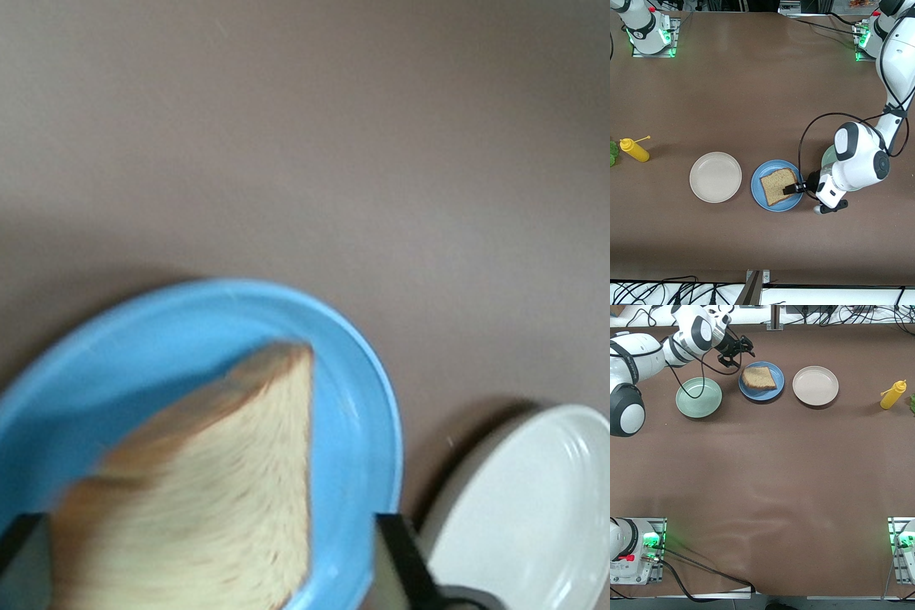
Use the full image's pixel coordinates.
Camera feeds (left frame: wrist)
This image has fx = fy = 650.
How far does the spot at (265, 75) sit from the white plate at (531, 518)? Tell me briefly.
33.4 centimeters
Which is closest to the camera between the white plate at (531, 518) and the blue plate at (348, 383)? Answer in a sentence.
It looks like the blue plate is nearer.
Tell me the distance from the camera to the spot at (46, 291). Tell me briefly.
21.7 centimeters from the camera.
Calculate the distance from the blue plate at (348, 383) to the spot at (429, 274). Tell me briefly.
roughly 7.7 centimeters
